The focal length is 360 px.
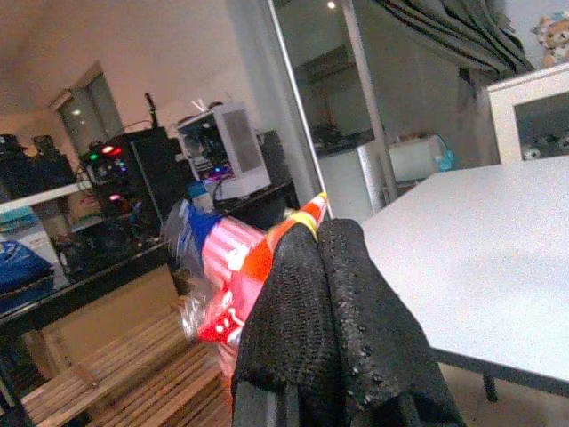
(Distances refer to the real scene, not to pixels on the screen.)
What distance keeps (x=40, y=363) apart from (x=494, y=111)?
155.3 cm

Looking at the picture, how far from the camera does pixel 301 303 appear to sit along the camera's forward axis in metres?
0.063

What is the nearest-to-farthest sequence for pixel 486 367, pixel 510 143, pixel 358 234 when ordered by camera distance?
pixel 358 234 → pixel 486 367 → pixel 510 143

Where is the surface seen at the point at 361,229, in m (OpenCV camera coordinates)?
(0.020, 0.004, 0.096)

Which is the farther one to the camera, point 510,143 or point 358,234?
point 510,143

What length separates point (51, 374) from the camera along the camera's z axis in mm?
1031

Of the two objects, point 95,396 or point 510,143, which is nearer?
point 95,396

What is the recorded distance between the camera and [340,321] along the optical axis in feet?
0.200

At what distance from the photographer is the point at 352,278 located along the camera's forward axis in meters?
0.069

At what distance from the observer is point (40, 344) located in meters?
1.021

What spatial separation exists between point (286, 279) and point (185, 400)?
1.115 meters

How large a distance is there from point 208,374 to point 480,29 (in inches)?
60.62

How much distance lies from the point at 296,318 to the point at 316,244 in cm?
2.9

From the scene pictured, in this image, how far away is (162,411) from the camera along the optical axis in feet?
3.329

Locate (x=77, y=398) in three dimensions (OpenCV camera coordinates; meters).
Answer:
(-0.517, 0.458, 0.889)

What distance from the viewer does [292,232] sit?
8.9cm

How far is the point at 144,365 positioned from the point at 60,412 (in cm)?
19.9

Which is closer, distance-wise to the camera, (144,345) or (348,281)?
(348,281)

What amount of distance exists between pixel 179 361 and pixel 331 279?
1.289 meters

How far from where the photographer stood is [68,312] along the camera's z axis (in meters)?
1.065

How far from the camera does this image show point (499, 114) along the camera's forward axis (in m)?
1.148

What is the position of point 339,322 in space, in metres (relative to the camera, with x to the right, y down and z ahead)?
(0.009, 0.018, 0.061)

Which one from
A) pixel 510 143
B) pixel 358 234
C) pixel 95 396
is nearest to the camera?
pixel 358 234
